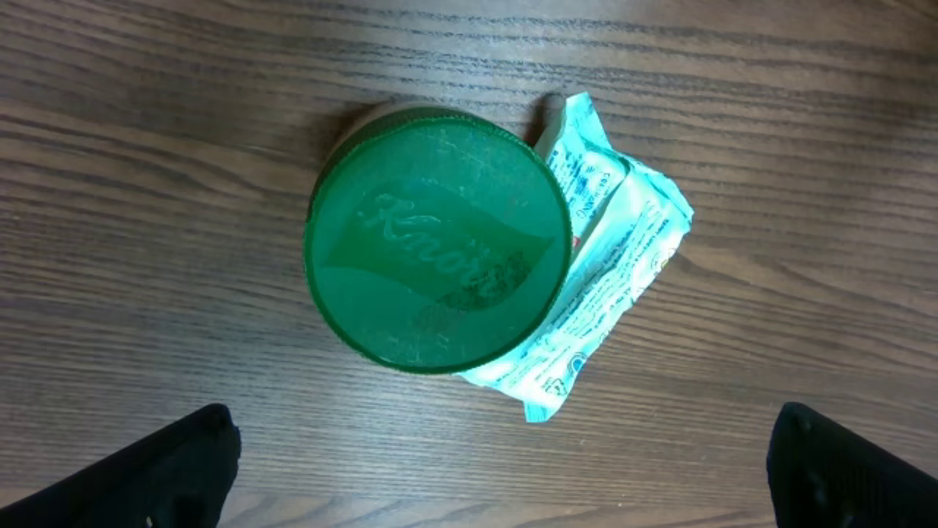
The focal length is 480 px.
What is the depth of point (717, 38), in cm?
19.6
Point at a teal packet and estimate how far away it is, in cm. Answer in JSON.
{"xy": [630, 207], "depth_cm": 17.5}
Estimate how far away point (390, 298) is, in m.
0.116
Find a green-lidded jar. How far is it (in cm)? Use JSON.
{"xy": [437, 235], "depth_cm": 11.3}
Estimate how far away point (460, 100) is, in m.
0.185
